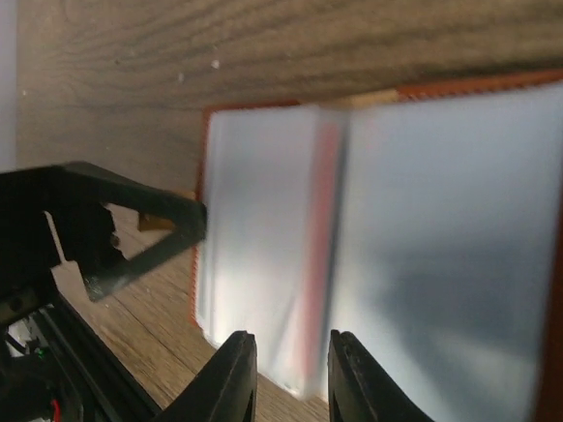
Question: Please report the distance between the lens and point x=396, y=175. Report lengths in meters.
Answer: 0.103 meters

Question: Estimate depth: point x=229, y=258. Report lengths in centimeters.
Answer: 14.7 centimeters

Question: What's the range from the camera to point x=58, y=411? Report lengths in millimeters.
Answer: 341 millimeters

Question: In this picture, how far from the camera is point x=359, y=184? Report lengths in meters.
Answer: 0.112 meters

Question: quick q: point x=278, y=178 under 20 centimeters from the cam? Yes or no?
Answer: yes

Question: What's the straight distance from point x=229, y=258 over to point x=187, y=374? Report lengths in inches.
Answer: 3.8 inches

